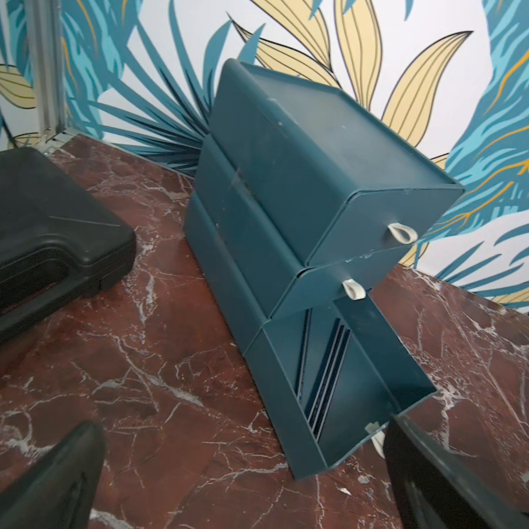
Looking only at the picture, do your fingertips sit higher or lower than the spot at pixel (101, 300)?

Lower.

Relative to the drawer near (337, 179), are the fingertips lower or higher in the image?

Lower.

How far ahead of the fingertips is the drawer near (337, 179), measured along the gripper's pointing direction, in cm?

~14.8 centimeters.

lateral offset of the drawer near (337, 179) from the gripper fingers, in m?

Right: 0.065 meters.

